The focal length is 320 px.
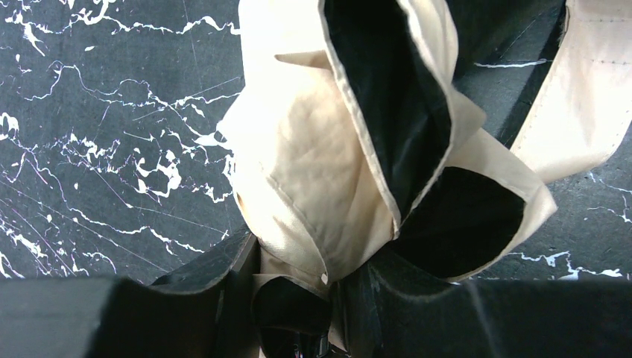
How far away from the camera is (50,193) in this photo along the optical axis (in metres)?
0.261

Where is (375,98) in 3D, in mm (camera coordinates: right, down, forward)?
(16, -20, 79)

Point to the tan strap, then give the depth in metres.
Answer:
(580, 97), 0.112 metres

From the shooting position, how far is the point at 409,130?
8.1 centimetres

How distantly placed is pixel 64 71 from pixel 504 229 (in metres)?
0.301

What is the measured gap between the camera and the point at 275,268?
0.296 ft

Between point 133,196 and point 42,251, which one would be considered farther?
point 42,251

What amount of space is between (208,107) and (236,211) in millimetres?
62

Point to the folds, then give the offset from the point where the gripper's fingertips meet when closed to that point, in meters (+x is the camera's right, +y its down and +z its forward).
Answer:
(320, 171), offset (0.005, -0.020, -0.060)

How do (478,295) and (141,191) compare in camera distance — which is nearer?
(478,295)

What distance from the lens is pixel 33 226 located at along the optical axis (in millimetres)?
275

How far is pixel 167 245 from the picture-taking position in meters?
0.209

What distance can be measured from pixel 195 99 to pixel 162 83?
1.18 inches

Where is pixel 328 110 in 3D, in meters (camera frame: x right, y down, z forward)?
(0.005, -0.020, 0.089)

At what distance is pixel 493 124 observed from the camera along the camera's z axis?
12.7cm

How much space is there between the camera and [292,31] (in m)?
0.103

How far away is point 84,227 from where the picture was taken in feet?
0.804

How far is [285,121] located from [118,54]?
0.619 ft

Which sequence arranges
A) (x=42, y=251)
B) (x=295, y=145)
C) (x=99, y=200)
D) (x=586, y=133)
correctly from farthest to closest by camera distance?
(x=42, y=251) > (x=99, y=200) > (x=586, y=133) > (x=295, y=145)
